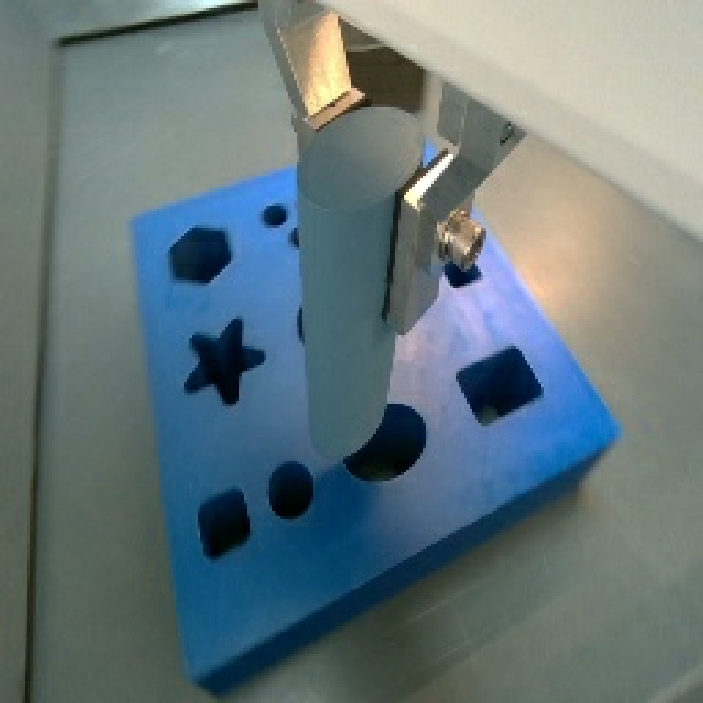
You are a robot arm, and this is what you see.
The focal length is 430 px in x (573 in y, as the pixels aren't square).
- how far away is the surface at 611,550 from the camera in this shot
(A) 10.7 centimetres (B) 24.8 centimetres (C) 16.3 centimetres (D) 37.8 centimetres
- (B) 24.8 centimetres
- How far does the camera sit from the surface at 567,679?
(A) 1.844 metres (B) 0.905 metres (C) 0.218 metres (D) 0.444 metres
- (C) 0.218 metres
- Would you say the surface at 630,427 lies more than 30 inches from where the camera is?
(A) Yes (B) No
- (B) No
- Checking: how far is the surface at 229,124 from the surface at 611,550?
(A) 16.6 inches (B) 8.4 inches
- (A) 16.6 inches
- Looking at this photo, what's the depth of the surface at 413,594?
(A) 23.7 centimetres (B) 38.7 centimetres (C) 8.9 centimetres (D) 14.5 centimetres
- (A) 23.7 centimetres
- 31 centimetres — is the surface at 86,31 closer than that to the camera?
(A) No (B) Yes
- (A) No
